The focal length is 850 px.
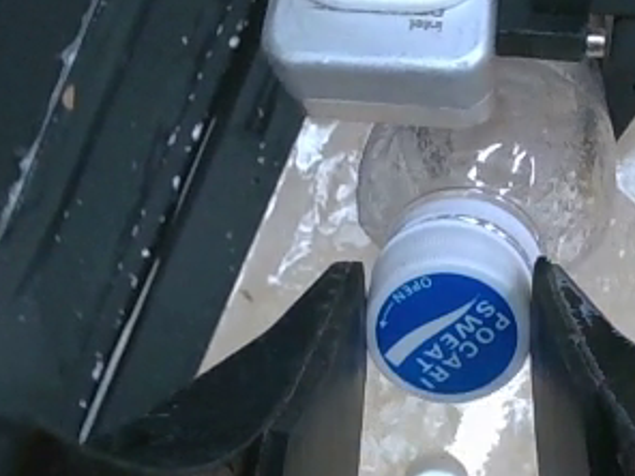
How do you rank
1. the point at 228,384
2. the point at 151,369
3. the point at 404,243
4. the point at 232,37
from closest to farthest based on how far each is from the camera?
the point at 228,384, the point at 404,243, the point at 232,37, the point at 151,369

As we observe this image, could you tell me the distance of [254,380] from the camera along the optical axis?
96 mm

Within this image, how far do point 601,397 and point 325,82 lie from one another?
0.09 metres

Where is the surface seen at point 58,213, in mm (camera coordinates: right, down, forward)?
(-109, -11, 385)

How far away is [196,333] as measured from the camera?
0.39 metres

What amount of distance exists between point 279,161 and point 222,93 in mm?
38

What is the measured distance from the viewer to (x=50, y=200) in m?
0.38

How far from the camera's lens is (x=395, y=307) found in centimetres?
13.8

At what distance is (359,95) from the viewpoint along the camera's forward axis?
0.16 metres

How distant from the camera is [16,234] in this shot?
0.39m

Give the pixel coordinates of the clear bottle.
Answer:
(494,170)

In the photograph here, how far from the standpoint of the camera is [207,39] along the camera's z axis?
368 millimetres

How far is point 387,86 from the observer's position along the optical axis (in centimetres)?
15.1

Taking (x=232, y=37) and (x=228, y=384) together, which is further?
(x=232, y=37)

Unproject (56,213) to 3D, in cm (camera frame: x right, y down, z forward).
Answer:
(-11.0, -1.1, 38.5)

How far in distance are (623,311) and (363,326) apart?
0.903 ft

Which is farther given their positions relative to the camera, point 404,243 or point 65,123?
point 65,123

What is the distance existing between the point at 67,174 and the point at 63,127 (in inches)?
0.80
